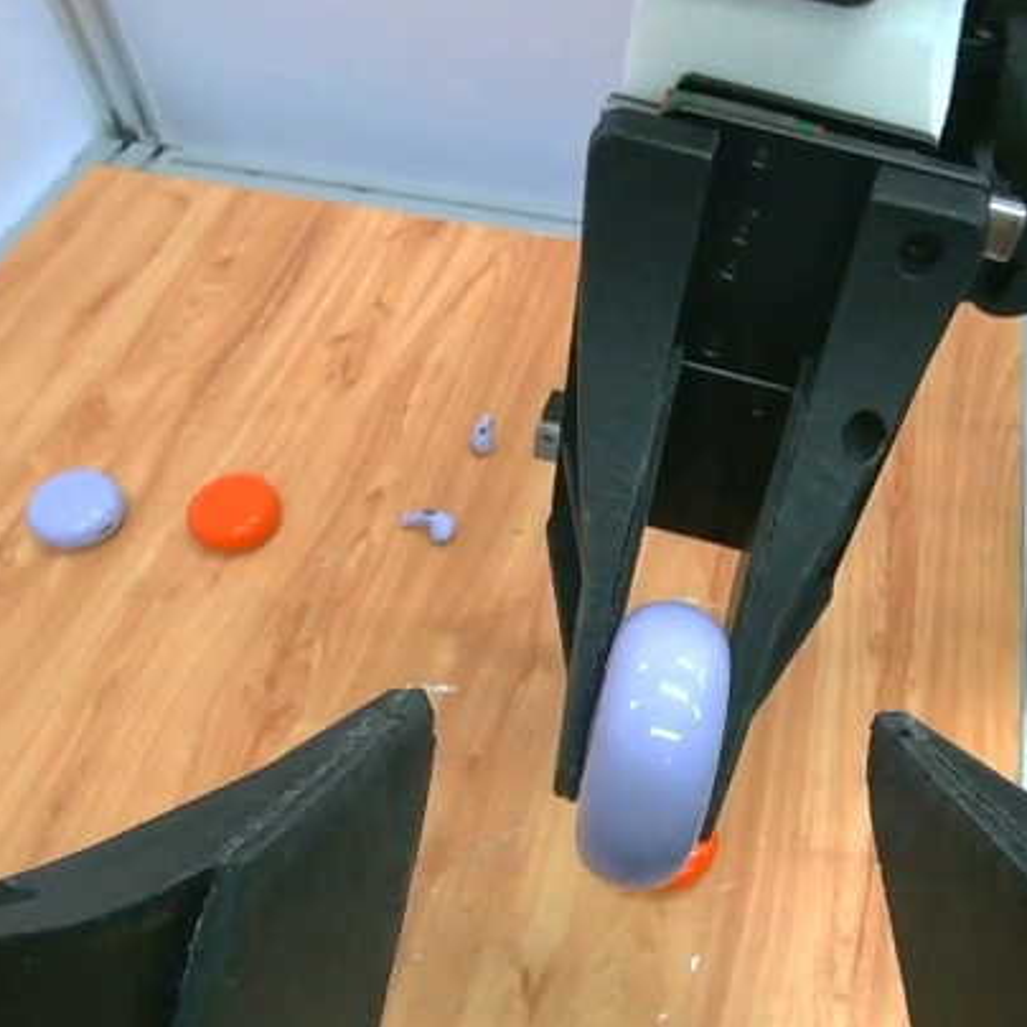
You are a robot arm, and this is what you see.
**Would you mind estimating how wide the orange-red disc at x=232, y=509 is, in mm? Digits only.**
49

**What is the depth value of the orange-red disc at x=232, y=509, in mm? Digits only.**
543

